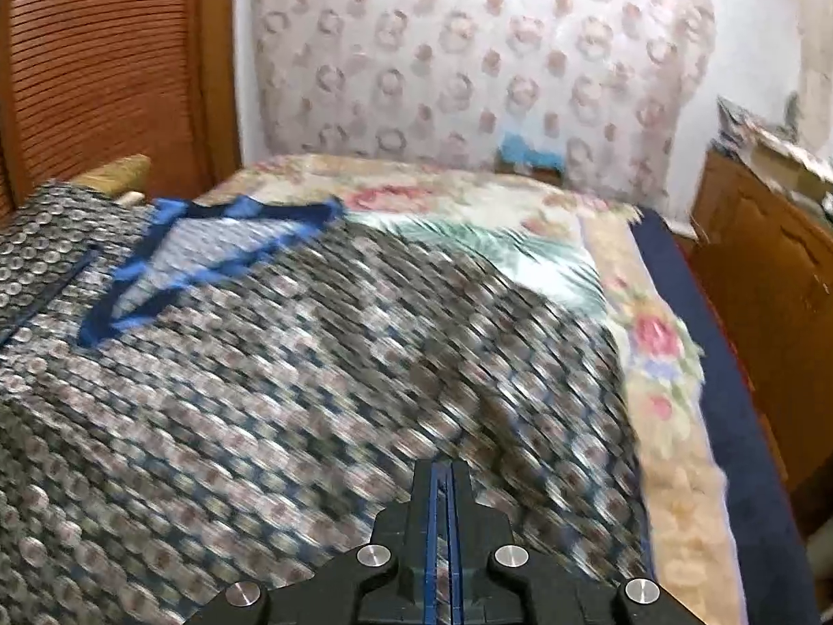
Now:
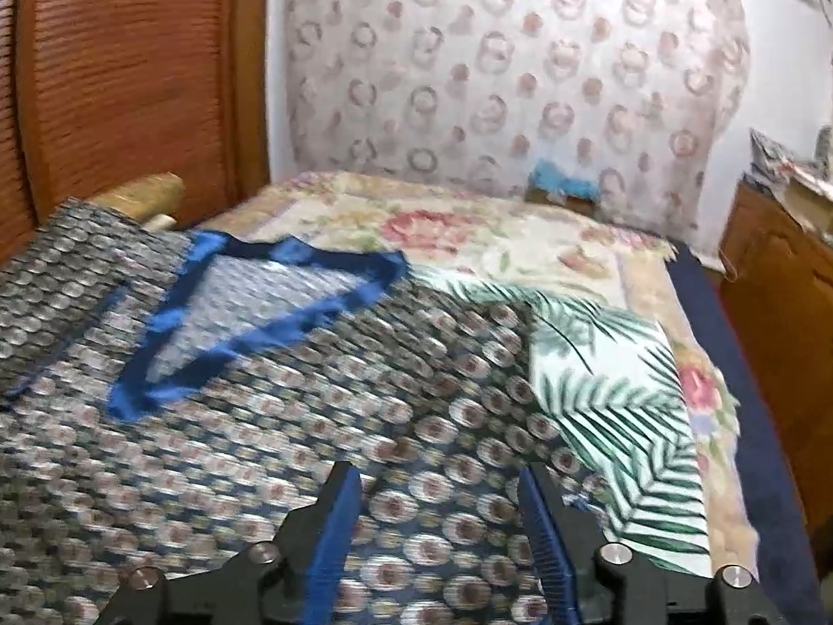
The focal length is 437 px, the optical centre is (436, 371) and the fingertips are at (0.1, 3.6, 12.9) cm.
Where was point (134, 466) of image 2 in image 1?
[94, 378]
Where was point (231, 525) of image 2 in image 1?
[166, 412]
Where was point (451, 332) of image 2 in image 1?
[375, 257]
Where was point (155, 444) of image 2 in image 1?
[113, 360]
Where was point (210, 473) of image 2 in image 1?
[154, 375]
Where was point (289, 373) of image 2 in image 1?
[229, 296]
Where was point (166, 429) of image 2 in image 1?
[124, 348]
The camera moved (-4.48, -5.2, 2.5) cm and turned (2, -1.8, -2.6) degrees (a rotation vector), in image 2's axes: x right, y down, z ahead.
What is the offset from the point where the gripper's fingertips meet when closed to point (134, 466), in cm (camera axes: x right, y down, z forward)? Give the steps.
Match in image 1: (94, 378)
Lens distortion: too large to triangulate
Depth by eye ~ 20.4 cm
Right of the camera ~ -17.5 cm
Down from the camera ~ 5.5 cm
Offset = (right, down, depth) - fingertips = (-17.5, 5.5, 20.4) - (0.1, 3.6, 12.9) = (-17.6, 1.9, 7.5) cm
Between the fingers? no
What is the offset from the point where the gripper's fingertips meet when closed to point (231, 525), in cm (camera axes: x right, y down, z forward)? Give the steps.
Match in image 1: (166, 412)
Lens distortion: too large to triangulate
Depth by eye ~ 18.9 cm
Right of the camera ~ -10.1 cm
Down from the camera ~ 7.6 cm
Offset = (right, down, depth) - fingertips = (-10.1, 7.6, 18.9) - (0.1, 3.6, 12.9) = (-10.2, 4.0, 6.0) cm
Between the fingers? no
